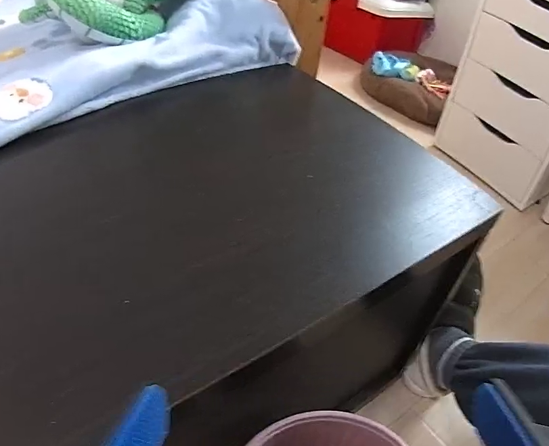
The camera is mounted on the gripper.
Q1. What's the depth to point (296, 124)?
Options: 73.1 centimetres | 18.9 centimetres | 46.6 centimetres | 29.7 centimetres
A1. 46.6 centimetres

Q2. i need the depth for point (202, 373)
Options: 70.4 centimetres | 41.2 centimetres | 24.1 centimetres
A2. 24.1 centimetres

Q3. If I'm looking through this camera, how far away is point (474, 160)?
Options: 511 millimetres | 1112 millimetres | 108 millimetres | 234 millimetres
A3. 1112 millimetres

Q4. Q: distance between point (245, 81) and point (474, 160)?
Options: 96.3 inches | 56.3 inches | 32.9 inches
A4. 32.9 inches

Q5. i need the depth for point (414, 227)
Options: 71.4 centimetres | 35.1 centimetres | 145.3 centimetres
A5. 35.1 centimetres

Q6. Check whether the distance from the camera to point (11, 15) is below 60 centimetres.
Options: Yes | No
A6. No

